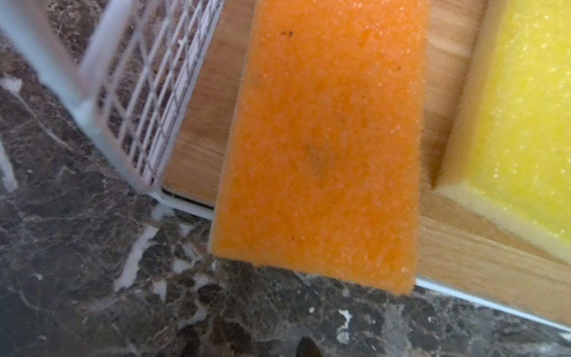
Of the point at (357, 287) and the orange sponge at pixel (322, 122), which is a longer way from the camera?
Farther: the point at (357, 287)

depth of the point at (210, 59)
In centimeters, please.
Its depth is about 13 centimeters.

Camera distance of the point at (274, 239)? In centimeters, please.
Roughly 10 centimeters.

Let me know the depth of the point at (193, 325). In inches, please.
Depth: 5 inches.

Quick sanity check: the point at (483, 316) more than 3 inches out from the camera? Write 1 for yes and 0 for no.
1

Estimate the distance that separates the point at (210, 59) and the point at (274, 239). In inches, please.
Somewhere around 3 inches.

